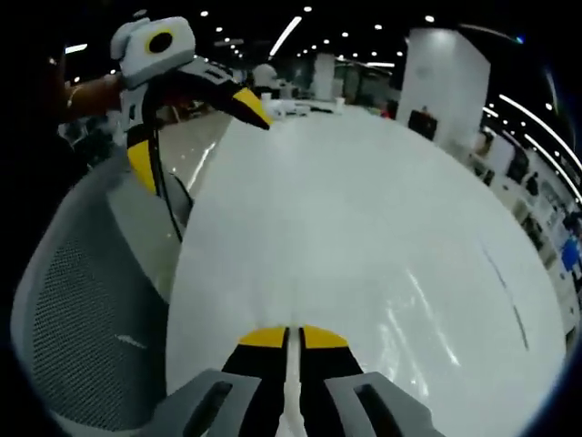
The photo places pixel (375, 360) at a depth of 15.2cm.
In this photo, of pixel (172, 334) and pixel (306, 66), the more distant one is pixel (306, 66).
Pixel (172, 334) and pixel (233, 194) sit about 24.8cm from each other.
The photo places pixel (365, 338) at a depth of 17.0cm.
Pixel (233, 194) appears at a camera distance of 32.8cm.
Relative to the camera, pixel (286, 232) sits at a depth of 27.0cm.
